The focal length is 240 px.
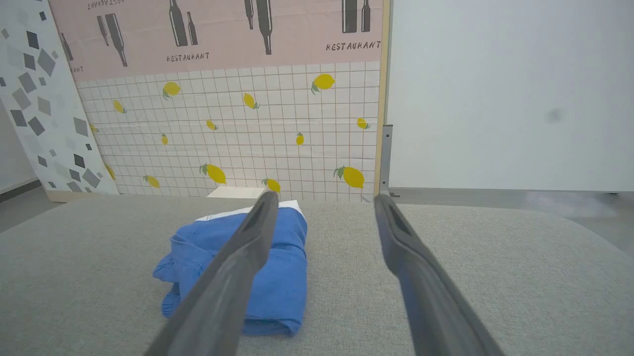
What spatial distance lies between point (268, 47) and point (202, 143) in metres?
0.473

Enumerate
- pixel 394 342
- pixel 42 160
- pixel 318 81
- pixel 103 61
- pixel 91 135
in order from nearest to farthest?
pixel 394 342 < pixel 318 81 < pixel 103 61 < pixel 91 135 < pixel 42 160

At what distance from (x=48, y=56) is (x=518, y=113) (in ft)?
6.247

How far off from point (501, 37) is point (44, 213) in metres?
1.377

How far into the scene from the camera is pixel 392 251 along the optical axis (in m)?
0.083

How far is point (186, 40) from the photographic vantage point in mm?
854

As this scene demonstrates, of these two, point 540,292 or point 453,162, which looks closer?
point 540,292

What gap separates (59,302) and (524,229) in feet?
2.041

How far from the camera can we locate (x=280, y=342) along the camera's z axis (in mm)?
219

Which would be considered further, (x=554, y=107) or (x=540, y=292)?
(x=554, y=107)

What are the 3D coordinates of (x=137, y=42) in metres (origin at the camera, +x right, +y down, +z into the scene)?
(-0.664, -0.499, 0.883)

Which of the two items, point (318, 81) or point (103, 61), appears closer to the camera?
point (318, 81)

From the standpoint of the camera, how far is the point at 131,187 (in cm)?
119.0

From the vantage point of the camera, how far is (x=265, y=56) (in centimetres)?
83.8

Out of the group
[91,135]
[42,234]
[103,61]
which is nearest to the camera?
[42,234]

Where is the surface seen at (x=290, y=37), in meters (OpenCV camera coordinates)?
(-0.086, -0.459, 0.802)

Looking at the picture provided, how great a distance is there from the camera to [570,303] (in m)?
0.236

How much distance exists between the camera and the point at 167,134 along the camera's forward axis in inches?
40.34

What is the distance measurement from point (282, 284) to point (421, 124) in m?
0.921

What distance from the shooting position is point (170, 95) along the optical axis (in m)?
0.948

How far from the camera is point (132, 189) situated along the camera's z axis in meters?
1.186

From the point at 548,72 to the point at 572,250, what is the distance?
83.7 cm

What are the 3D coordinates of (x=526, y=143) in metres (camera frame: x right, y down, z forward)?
(0.815, -0.127, 0.930)
